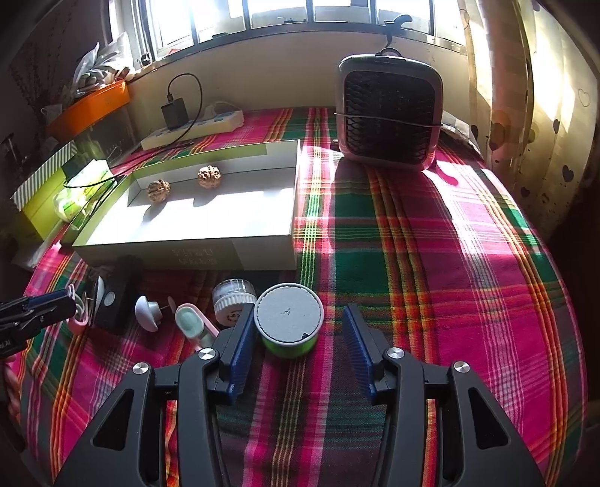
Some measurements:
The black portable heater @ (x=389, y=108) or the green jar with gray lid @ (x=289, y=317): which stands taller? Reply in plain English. The black portable heater is taller.
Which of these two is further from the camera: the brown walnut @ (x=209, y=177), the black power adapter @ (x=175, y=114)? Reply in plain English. The black power adapter, it's more distant.
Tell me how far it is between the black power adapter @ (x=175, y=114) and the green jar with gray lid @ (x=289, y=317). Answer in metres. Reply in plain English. The distance is about 0.504 m.
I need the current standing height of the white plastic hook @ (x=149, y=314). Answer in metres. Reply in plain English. Its top is 0.023 m up.
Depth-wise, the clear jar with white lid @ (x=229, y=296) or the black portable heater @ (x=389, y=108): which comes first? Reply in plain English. The clear jar with white lid is closest.
